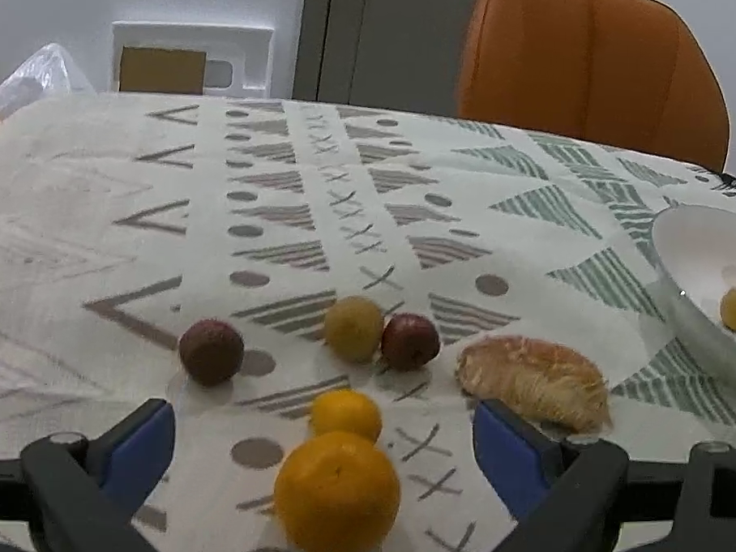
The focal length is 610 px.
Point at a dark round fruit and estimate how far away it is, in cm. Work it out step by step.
Position in the image: (210, 351)
Opposite edges: (197, 321), (227, 381)
Size in pixels = √((227 − 197)² + (381 − 321)²) = 67 px
Actual size ≈ 2.6 cm
Distance = focal length × actual size / size in pixels = 610 × 2.6 / 67 = 23.7 cm
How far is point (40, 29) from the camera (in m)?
1.528
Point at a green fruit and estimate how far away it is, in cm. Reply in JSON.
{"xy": [353, 329], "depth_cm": 25.0}
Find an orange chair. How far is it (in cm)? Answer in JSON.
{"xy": [592, 72], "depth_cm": 79.7}
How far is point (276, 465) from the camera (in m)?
0.207
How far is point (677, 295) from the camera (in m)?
0.273
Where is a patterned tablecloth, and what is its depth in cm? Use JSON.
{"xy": [301, 185], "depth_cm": 38.5}
